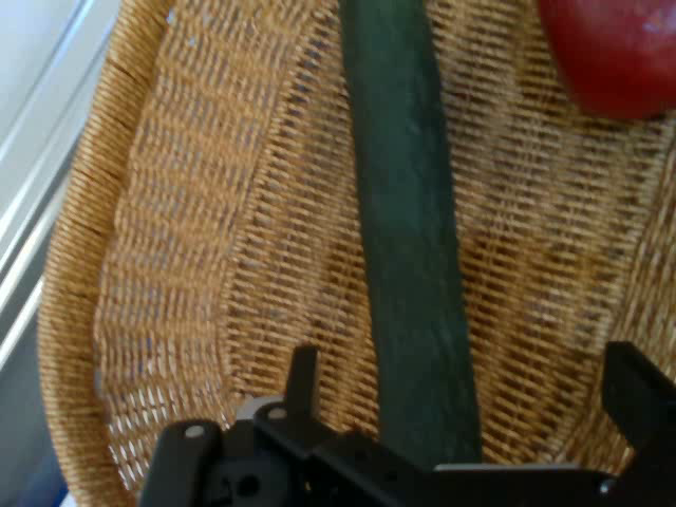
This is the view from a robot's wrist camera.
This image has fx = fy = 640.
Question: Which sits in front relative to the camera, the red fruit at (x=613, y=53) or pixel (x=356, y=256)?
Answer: The red fruit at (x=613, y=53).

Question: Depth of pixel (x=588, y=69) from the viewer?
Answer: 21.8 cm.

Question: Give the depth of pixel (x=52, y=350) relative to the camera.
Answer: 25.8 cm.

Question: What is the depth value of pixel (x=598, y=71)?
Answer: 21.7 cm.

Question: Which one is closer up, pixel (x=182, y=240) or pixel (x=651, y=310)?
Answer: Pixel (x=651, y=310).

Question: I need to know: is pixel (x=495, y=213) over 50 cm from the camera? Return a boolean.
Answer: False

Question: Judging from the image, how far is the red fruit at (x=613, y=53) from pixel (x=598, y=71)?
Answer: 0.8 cm.

